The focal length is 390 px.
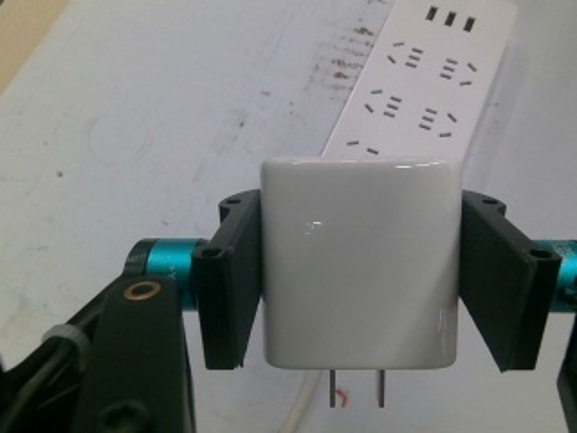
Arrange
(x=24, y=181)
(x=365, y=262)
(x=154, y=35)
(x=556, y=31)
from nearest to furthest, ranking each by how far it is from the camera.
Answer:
(x=365, y=262)
(x=556, y=31)
(x=24, y=181)
(x=154, y=35)

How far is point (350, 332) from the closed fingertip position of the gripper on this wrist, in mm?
28

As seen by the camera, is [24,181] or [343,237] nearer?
[343,237]

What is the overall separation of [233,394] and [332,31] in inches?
11.09

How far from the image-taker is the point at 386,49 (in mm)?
273

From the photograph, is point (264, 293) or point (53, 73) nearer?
point (264, 293)

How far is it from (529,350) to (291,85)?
275mm

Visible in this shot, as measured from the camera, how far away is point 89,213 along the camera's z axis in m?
0.307

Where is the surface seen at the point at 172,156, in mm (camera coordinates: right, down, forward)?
(-88, -46, 310)

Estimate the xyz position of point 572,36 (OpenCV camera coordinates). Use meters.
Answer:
(0.220, -0.139, 0.282)

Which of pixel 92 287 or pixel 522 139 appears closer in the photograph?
pixel 522 139

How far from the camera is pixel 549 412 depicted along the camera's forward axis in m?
0.218

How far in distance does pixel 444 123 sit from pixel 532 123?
3.04 inches

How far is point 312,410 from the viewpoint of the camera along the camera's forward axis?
0.791 feet

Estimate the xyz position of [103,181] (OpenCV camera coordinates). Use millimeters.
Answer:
(-141, -27, 313)

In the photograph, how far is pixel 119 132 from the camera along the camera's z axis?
32.3cm

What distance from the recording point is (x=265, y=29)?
329 millimetres

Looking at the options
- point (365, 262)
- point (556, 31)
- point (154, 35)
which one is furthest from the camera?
point (154, 35)

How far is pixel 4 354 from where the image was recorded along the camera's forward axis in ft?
0.935

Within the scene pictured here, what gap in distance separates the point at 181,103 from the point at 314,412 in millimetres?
248

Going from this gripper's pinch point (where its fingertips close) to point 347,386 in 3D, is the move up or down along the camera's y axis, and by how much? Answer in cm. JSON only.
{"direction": "down", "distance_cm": 9.9}

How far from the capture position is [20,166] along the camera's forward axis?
1.080 feet

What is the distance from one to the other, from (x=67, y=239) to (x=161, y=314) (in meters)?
0.274

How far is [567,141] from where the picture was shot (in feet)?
0.856

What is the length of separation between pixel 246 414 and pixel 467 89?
25.6 cm

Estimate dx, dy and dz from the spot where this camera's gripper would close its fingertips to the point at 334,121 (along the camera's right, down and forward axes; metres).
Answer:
(0.016, -0.079, 0.182)

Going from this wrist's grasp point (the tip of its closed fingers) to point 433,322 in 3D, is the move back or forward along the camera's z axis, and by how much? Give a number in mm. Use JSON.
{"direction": "back", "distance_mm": 20}
